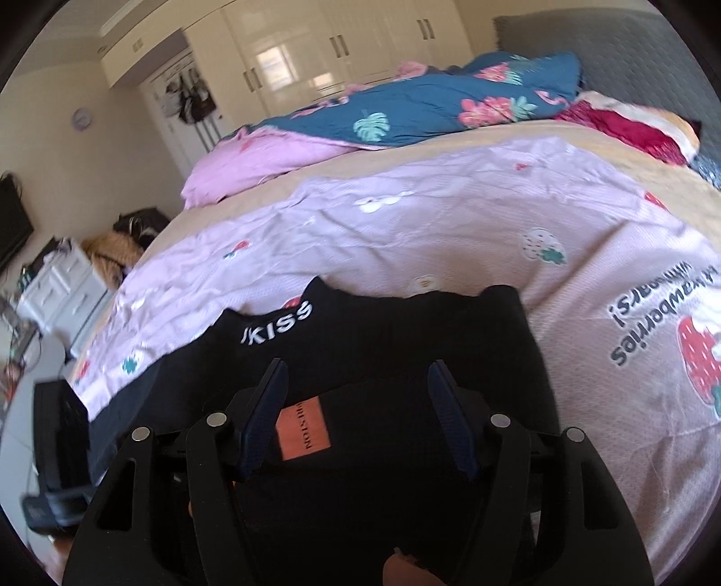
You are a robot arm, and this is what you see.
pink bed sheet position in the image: 450,235
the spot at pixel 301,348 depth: 25.5 cm
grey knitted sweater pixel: can't see any grey knitted sweater
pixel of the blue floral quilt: 428,107
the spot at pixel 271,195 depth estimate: 74.8 cm
